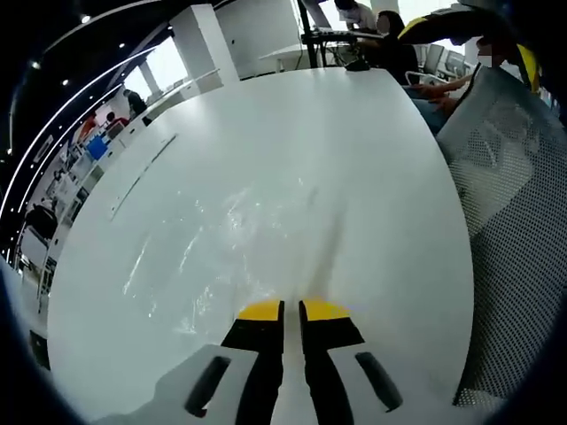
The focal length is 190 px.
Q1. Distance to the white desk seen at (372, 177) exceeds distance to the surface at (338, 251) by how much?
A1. 1.5 inches

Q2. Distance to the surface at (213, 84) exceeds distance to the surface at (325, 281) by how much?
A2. 113.5 inches

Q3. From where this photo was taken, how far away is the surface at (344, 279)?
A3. 5.2 inches

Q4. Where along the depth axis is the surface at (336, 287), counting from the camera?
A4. 5.2 inches

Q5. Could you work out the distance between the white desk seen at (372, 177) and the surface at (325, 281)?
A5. 4.7 inches

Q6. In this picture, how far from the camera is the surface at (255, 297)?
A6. 5.5 inches

